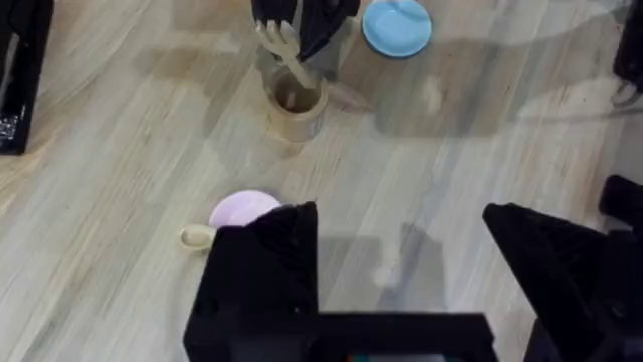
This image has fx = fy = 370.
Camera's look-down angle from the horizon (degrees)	76
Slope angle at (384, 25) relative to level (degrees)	2
